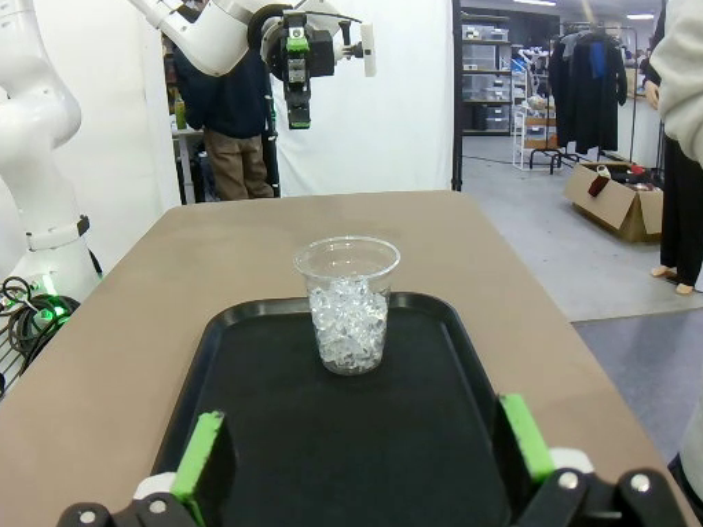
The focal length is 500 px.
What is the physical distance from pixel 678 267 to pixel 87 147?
2805 mm

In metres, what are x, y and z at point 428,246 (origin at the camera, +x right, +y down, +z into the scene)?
(0.105, -0.022, 0.675)

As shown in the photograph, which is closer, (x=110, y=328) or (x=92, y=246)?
(x=110, y=328)

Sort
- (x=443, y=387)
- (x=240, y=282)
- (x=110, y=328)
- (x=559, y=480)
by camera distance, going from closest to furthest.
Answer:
(x=559, y=480) → (x=443, y=387) → (x=110, y=328) → (x=240, y=282)

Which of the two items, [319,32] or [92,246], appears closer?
[319,32]

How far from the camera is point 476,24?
5016mm

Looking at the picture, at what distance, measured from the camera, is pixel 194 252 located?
720 millimetres

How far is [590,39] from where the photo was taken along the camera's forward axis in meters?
3.45

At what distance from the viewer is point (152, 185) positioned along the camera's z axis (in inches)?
72.62

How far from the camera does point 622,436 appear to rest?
0.32 m

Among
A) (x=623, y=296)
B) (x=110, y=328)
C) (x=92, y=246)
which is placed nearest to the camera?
(x=110, y=328)

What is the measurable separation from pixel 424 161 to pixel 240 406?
2.20 metres

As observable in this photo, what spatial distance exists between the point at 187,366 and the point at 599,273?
259.3cm

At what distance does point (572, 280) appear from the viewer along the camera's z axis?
2.51 m

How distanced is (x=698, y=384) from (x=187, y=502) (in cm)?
209.9

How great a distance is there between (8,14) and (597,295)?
2.55 meters

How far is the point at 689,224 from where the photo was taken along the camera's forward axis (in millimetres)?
2082

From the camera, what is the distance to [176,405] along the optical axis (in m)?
0.38

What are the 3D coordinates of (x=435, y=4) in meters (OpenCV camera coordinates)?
(0.399, -1.171, 2.060)

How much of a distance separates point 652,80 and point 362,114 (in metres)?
1.50

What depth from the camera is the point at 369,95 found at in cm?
238.0

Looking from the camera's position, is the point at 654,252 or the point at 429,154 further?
the point at 654,252

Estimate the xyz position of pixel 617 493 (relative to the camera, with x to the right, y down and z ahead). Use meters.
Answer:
(0.058, 0.049, 0.091)
